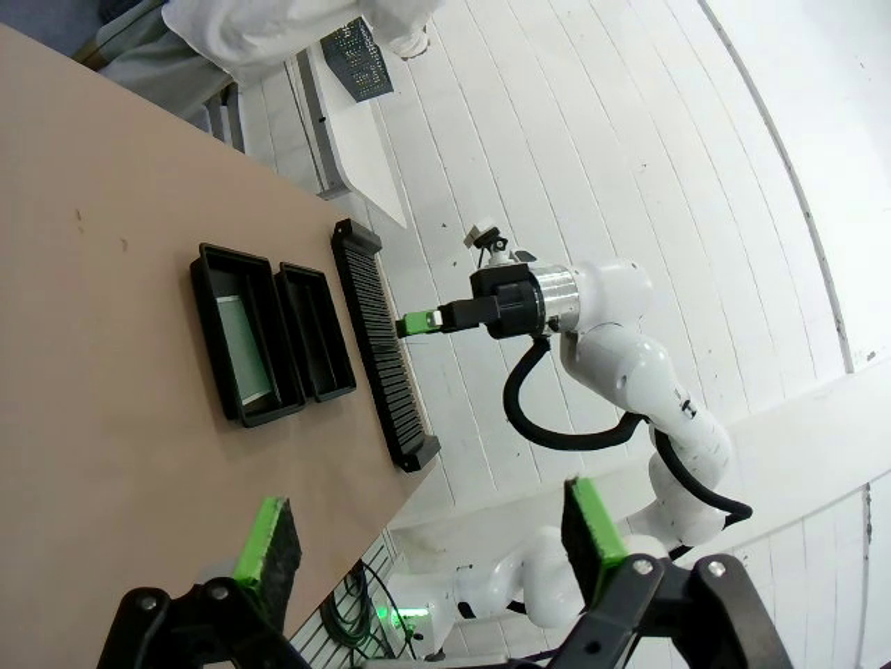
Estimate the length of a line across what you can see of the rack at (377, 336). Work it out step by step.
True size ≈ 47.5 cm
Edge pixels: (347, 220), (420, 470)
Apparent size = √((420 - 347)² + (470 - 220)²) = 260 px
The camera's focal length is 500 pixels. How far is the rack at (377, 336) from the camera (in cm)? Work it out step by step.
Distance from the camera = focal length × true size / apparent size = 500 × 47.5 / 260 = 91.3 cm
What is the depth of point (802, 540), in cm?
170.6
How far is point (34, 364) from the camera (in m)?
0.26
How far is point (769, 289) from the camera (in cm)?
182.4
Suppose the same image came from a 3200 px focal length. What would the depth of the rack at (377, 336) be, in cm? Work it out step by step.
Distance from the camera = focal length × true size / apparent size = 3200 × 47.5 / 260 = 584.6 cm
